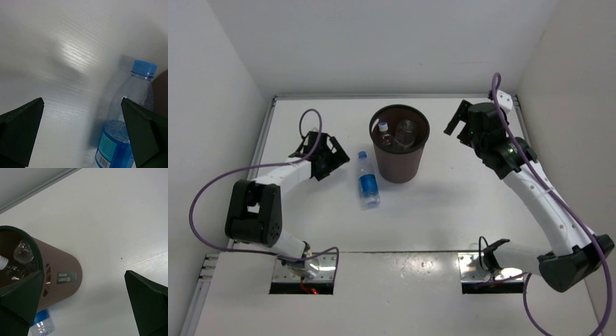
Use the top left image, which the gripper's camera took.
Query: My fingers vs the blue-labelled bottle @ (x=115, y=130): how far apart, left to right? In inches, please. A rough figure will do.
Result: Right by 2 in
Query: What's the range from the camera to the blue-labelled bottle @ (x=115, y=130)? In inches, please. A rough figure will do.
Result: Approximately 8 in
